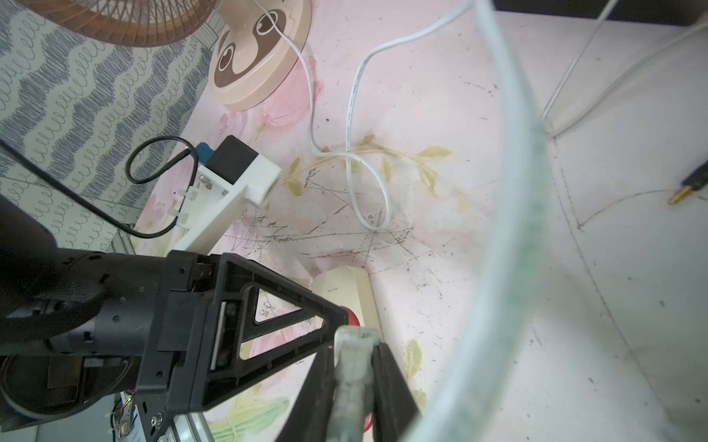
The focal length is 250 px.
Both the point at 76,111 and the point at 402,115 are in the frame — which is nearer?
the point at 402,115

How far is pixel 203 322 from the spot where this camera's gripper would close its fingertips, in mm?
71

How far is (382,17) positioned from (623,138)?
0.262 metres

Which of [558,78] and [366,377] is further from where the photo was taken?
[558,78]

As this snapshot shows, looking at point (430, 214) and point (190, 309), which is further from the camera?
point (430, 214)

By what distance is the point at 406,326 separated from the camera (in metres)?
0.206

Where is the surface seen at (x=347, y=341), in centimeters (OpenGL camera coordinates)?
(-0.1, -4.6, -9.6)

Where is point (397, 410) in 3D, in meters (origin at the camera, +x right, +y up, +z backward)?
(0.012, -0.045, -0.061)

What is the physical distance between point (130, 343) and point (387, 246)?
0.186m

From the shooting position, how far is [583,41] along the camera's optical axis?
190mm

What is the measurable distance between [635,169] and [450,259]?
0.414 feet

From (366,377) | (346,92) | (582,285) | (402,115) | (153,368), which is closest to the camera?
(366,377)

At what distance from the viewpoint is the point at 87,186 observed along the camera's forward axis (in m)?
0.469

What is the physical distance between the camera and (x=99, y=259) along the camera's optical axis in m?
0.149

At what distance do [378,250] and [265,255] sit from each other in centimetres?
14.9

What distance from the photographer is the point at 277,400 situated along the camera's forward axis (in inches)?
9.84

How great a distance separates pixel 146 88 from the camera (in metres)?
0.468

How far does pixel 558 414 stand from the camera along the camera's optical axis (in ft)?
0.497

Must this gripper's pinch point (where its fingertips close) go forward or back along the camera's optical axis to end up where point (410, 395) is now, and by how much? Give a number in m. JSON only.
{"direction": "back", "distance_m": 0.029}

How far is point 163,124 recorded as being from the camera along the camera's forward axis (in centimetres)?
51.0

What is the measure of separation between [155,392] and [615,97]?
0.323 meters

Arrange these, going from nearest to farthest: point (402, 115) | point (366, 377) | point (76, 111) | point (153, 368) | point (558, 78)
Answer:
point (366, 377) < point (153, 368) < point (558, 78) < point (402, 115) < point (76, 111)

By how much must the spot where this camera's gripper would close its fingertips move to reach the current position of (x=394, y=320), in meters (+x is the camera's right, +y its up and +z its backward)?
(0.037, -0.033, -0.117)

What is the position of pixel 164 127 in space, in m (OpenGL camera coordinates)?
(-0.386, 0.171, -0.514)

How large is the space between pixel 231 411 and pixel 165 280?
0.752 feet

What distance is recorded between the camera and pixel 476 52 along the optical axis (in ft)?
0.757

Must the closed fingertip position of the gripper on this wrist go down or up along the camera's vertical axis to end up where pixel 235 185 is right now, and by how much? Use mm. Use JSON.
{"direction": "up", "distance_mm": 71}
